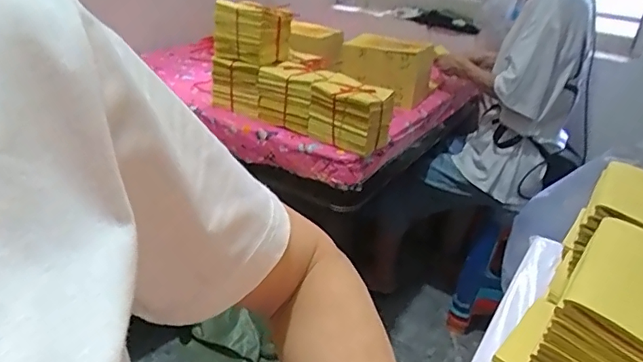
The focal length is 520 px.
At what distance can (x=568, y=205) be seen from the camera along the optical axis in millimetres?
1324

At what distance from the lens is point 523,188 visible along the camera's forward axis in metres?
1.606

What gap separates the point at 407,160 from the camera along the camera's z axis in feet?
5.822

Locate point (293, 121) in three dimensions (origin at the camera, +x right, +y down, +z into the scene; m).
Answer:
(-0.069, -0.148, 1.287)

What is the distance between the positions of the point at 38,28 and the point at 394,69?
4.477 ft

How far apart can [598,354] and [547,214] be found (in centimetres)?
107.0

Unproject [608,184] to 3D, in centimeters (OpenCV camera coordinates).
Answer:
(37.3, 0.4, 67.9)

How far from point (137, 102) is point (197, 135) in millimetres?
44

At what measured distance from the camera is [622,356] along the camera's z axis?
41.0 cm

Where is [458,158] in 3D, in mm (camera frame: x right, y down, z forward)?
(453, -75, 1722)

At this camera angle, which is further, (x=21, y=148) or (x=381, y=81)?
(x=381, y=81)

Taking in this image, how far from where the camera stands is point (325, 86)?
47.99 inches

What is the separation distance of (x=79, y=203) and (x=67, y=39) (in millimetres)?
64

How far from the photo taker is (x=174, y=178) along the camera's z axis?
0.785ft

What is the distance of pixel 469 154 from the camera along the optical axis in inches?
67.14

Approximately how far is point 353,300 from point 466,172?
55.47 inches

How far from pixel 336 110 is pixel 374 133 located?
0.101 m

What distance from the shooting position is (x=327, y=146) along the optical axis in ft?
4.055

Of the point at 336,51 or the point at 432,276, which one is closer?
the point at 336,51

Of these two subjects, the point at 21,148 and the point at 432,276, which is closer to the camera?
the point at 21,148

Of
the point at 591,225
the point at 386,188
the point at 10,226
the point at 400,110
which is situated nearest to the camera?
the point at 10,226

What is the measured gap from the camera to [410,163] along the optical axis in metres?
1.765

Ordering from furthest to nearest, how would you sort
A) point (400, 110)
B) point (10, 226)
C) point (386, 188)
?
point (386, 188) → point (400, 110) → point (10, 226)
